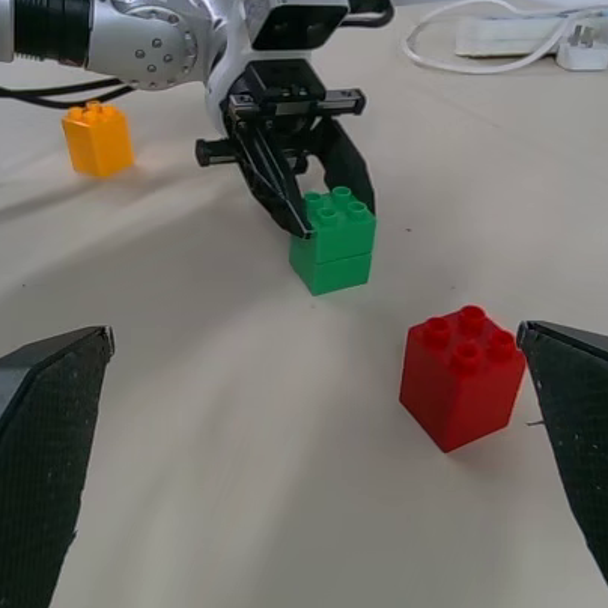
<question>How wide does the orange-yellow cube at pixel (98, 137) measure? In centimeters, please. Reply in plain English.</question>
<answer>Somewhere near 4.5 cm.</answer>
<question>How far back from the lens is the orange-yellow cube at pixel (98, 137)? In centimeters, please. Reply in plain English.</question>
<answer>Around 41.0 cm.</answer>
